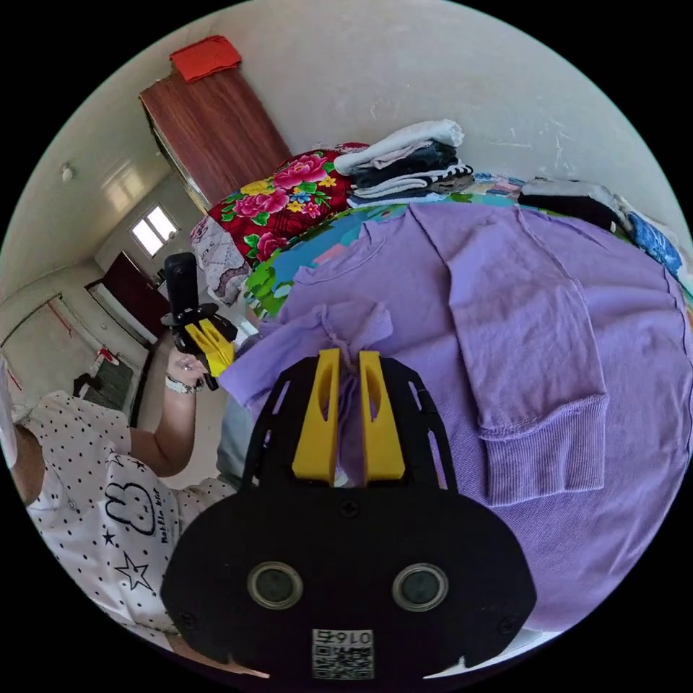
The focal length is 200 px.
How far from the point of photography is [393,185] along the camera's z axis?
1.580 ft

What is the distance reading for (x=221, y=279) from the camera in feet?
1.839

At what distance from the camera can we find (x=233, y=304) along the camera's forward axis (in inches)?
24.34

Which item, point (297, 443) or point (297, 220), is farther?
point (297, 220)

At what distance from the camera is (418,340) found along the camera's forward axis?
0.606ft

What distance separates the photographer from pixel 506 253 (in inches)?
7.98

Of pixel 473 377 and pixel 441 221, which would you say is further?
pixel 441 221

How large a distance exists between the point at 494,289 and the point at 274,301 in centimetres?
40.3

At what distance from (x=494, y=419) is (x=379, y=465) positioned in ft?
0.345

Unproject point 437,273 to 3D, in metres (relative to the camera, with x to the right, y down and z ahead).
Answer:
(0.111, -0.099, 0.231)

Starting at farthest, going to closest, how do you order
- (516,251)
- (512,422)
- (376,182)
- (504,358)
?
(376,182), (516,251), (504,358), (512,422)

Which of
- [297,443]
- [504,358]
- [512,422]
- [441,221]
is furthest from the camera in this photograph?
[441,221]

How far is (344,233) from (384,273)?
12.84 inches

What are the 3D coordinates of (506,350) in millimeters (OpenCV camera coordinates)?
(129, -1, 137)

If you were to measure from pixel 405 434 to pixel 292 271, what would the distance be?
0.495 m

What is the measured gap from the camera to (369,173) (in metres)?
0.503

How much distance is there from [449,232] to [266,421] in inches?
14.08

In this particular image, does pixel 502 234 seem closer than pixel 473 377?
No

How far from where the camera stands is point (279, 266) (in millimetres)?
541

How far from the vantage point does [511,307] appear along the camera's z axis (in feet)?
0.514

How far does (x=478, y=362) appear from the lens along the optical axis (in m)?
0.143

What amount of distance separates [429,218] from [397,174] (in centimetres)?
27.2

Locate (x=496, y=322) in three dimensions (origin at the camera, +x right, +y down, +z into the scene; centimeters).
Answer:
(13.4, -2.7, 15.6)
